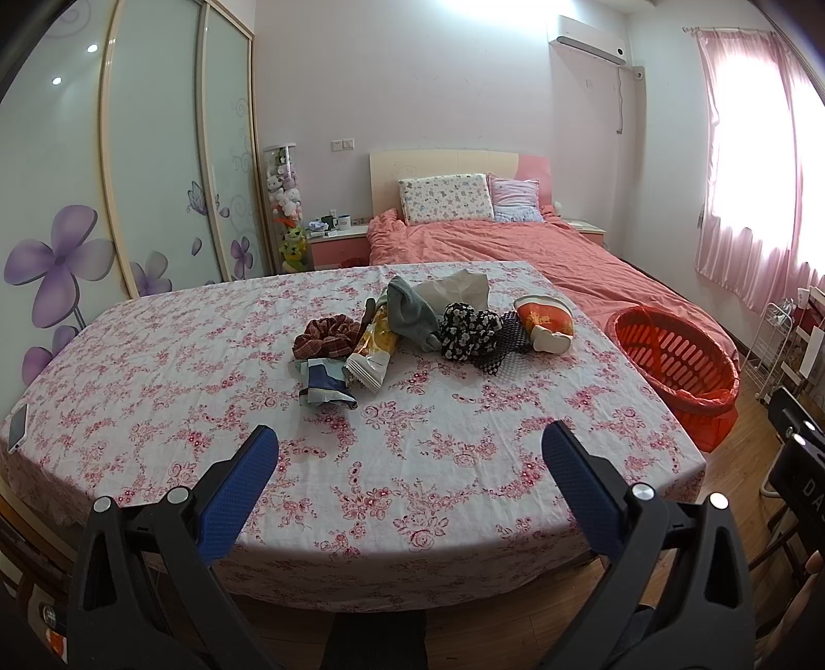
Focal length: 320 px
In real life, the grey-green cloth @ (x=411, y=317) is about 98 millimetres long.
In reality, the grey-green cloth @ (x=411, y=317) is 53 millimetres wide.
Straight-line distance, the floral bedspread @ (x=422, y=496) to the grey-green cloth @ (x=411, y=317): 216 millimetres.
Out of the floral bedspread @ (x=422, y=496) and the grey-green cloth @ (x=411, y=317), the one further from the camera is the grey-green cloth.
